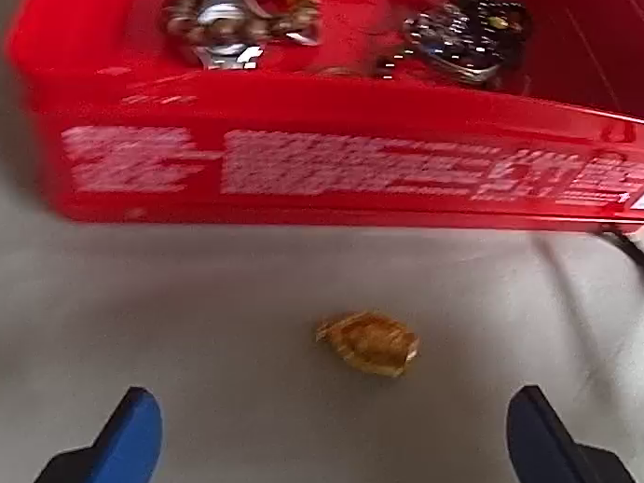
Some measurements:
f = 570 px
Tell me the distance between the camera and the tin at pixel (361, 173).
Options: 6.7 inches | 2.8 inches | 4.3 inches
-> 6.7 inches
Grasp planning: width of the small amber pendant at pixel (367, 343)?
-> 0.7 inches.
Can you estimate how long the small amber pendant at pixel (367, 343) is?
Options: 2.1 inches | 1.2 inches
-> 1.2 inches
